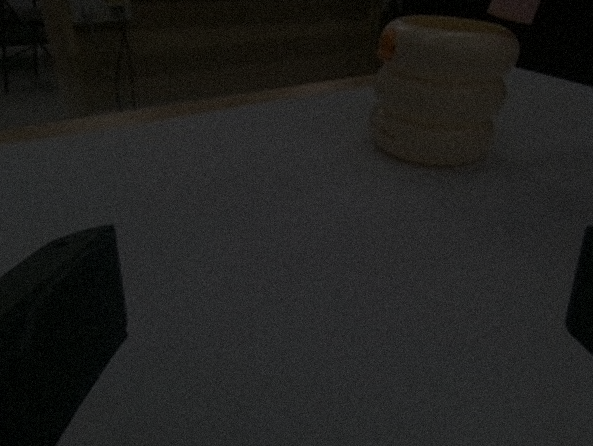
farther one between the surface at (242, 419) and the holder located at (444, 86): The holder located at (444, 86)
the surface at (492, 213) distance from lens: 30 cm
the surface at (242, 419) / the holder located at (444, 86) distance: 27 cm
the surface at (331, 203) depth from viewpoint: 30 cm
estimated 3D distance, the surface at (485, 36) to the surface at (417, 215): 13 cm
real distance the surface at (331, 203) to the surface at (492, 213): 11 cm
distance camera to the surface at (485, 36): 31 cm
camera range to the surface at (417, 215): 29 cm
